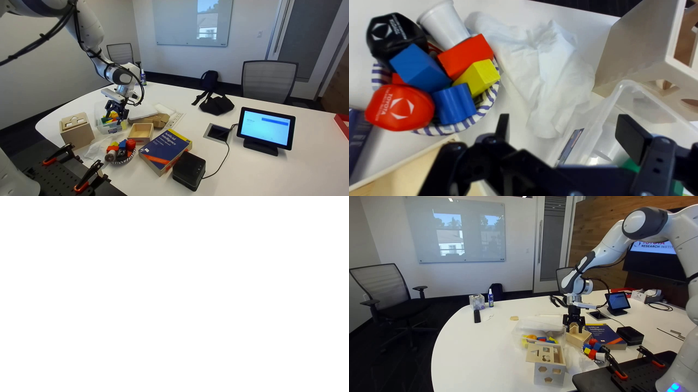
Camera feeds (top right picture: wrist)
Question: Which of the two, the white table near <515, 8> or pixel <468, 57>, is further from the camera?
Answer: the white table near <515, 8>

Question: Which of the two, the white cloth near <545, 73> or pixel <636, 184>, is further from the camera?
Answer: the white cloth near <545, 73>

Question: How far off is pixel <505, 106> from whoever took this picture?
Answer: around 30.1 centimeters

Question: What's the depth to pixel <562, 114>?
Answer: around 32.0 centimeters

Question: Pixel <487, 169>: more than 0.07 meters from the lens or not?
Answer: yes

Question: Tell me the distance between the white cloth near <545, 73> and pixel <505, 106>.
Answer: around 7.9 centimeters

